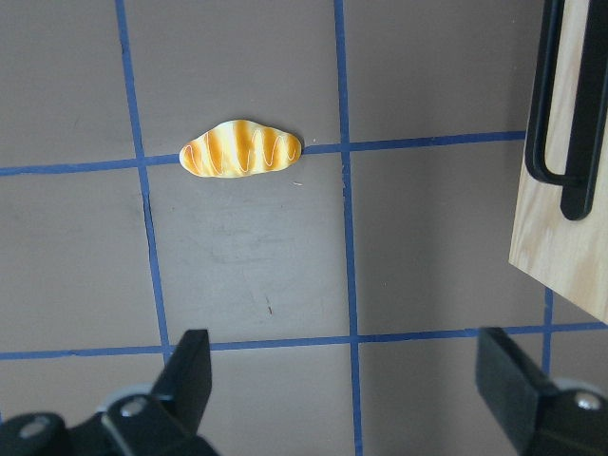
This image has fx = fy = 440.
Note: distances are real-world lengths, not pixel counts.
1. Please compute the straight-line distance between point (x=133, y=66) and point (x=443, y=73). No need to be exact.
Just about 35 cm.
2. What's the distance from my viewpoint to point (x=133, y=66)? No need to be exact.
Around 50 cm.
3. is point (x=501, y=255) closer than 100 cm to the camera
yes
4. Find the distance between point (x=1, y=117) and the camera. No need to be exact.
I'd estimate 52 cm.
5. Which is at a greater distance from the camera, point (x=443, y=73) or point (x=20, y=332)?
Looks like point (x=20, y=332).
6. Depth estimate for point (x=185, y=116), please. No need to be exact.
Around 51 cm.
7. Estimate how far from the lens point (x=364, y=150) is. No need to be exact.
Roughly 51 cm.
